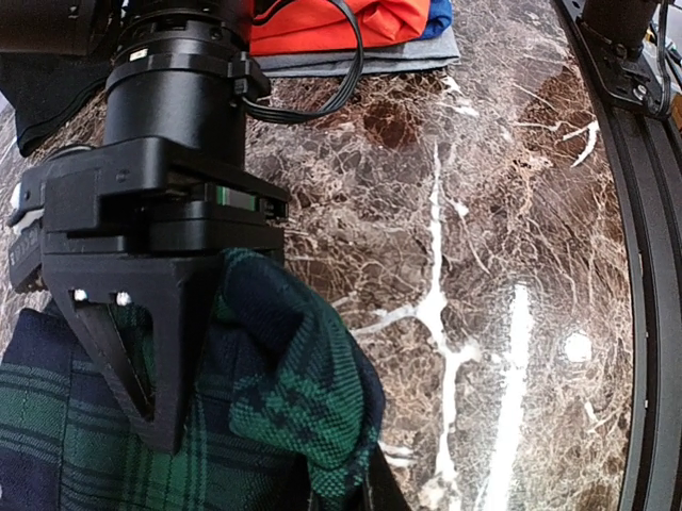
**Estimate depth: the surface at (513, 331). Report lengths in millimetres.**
Around 153 millimetres

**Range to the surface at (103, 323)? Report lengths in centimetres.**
Around 10.8 centimetres

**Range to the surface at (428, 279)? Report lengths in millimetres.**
Around 170 millimetres

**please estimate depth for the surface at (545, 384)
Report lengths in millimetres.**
Around 141 millimetres

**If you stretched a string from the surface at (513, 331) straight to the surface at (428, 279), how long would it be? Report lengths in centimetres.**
Around 4.8 centimetres

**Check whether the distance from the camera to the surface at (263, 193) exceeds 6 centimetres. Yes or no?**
Yes

